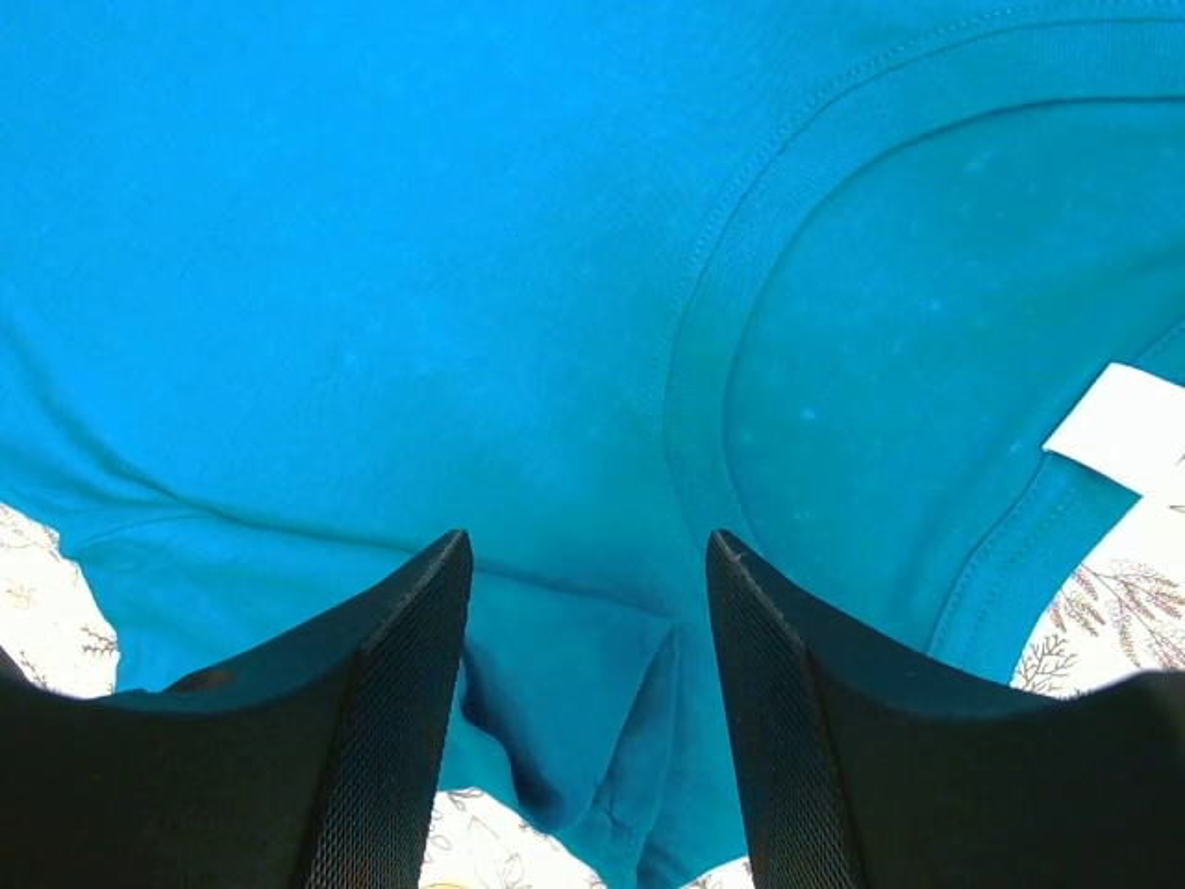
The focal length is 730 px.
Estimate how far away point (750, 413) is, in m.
0.191
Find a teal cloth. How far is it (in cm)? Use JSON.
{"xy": [586, 286], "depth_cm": 19.6}
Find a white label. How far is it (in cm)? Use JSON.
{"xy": [1124, 430], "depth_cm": 16.5}
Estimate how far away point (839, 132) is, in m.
0.177
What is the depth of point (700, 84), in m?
0.183
